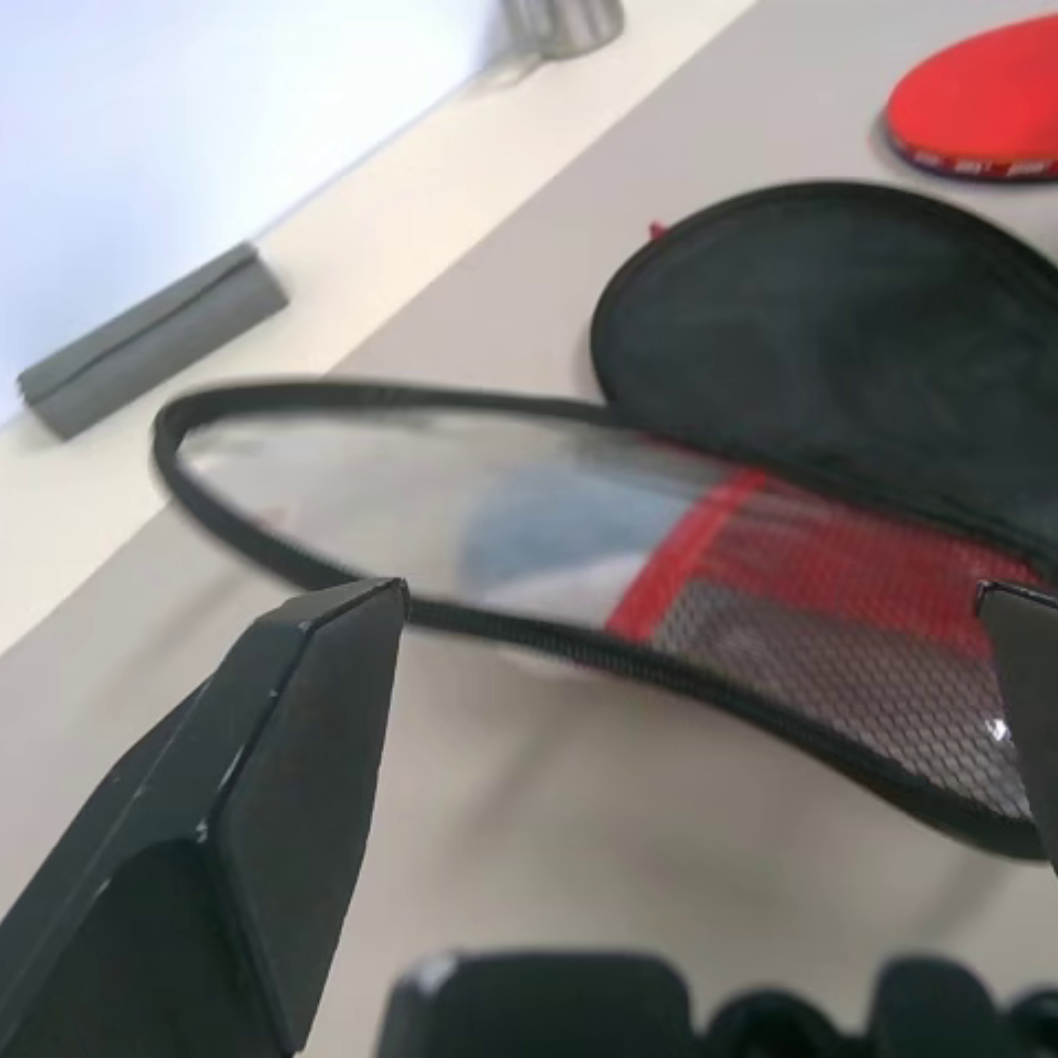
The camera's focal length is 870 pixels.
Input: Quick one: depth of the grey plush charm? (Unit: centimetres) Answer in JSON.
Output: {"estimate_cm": 54.1}
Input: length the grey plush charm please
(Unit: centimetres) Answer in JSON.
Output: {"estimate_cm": 17.0}
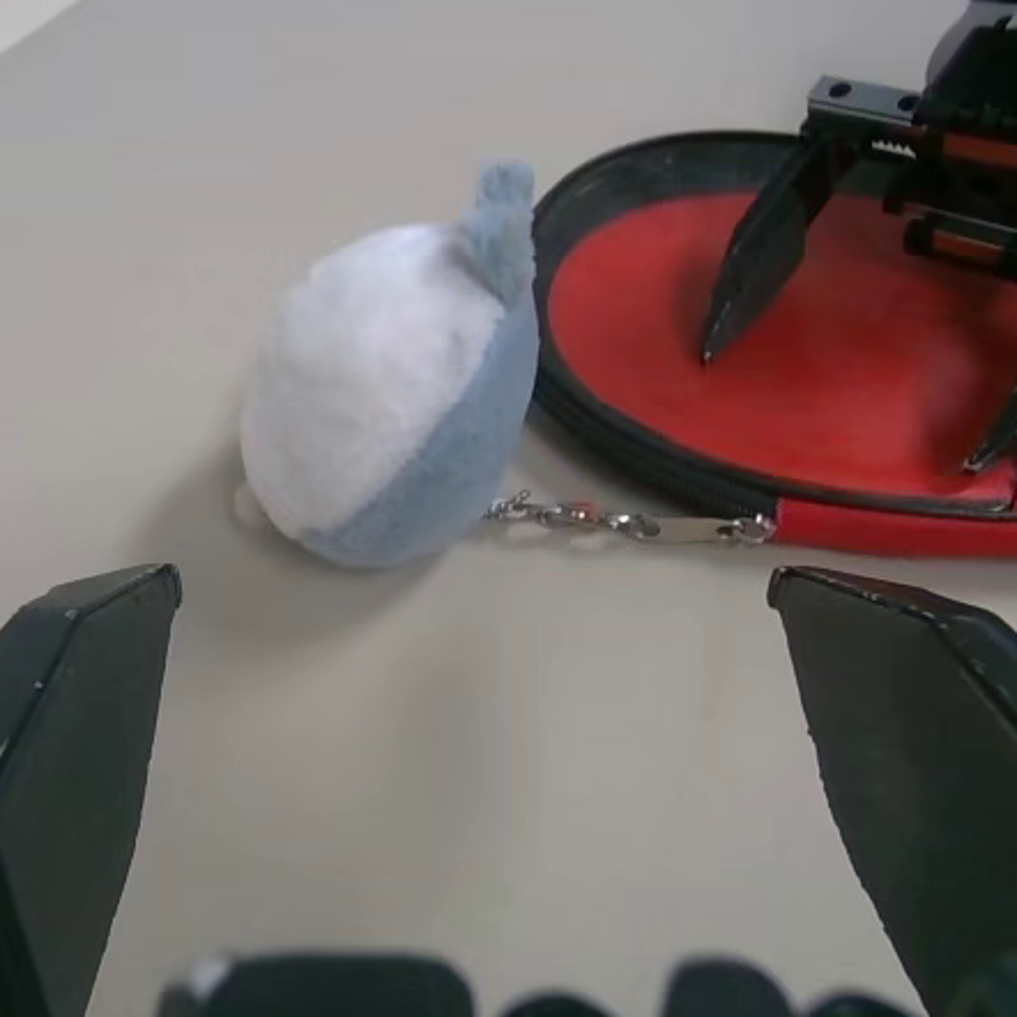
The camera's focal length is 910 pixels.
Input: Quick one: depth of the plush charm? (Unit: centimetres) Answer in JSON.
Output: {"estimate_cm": 19.4}
